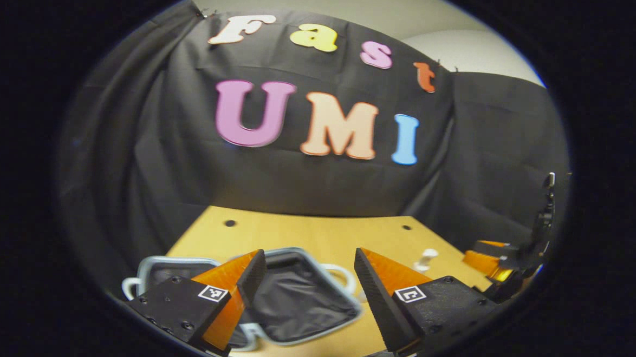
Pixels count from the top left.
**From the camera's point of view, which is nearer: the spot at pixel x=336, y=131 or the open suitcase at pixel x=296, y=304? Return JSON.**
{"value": "open suitcase at pixel x=296, y=304"}

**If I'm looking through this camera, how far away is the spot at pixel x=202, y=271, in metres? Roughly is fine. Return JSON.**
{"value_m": 0.28}

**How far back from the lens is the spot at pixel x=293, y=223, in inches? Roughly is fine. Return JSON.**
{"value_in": 28}

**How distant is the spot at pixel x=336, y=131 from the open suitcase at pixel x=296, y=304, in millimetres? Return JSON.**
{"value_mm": 686}

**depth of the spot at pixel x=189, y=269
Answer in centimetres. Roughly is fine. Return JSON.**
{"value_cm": 27}

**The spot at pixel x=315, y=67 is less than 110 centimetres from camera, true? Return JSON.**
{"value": true}

